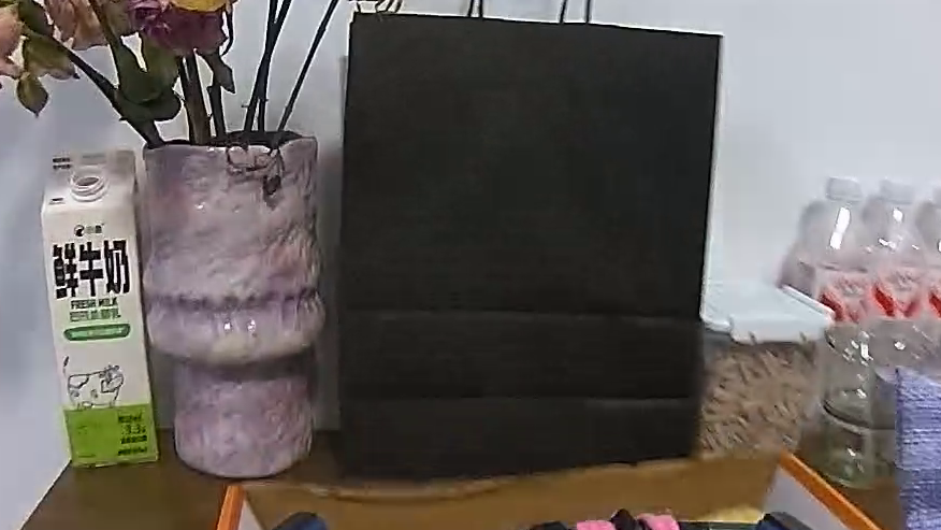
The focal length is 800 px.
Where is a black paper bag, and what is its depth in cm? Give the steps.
Location: (524, 169)
Edges: (340, 242), (704, 260)
Apparent size = √((704 - 340)² + (260 - 242)²) = 364 px
Physical size ≈ 25.0 cm
Depth = focal length × physical size / apparent size = 800 × 25.0 / 364 = 54.9 cm
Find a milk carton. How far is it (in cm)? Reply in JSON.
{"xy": [95, 266], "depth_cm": 50.8}
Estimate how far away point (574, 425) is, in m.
0.580
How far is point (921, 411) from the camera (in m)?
0.195
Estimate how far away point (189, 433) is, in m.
0.554
